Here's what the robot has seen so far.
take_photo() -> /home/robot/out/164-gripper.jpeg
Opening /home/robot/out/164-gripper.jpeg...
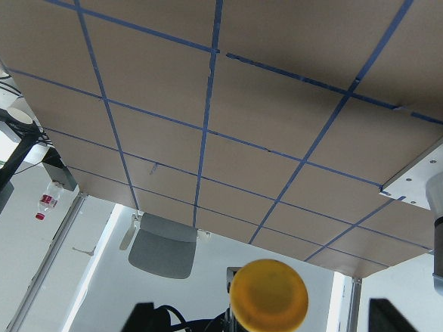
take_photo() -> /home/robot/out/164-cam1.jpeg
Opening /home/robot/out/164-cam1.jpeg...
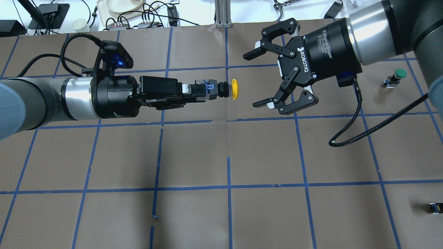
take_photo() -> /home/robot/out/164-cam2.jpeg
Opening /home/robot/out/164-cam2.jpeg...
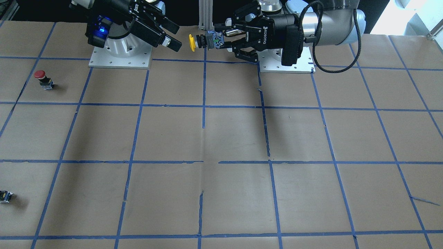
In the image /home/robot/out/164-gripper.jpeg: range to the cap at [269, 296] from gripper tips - 2.3 cm
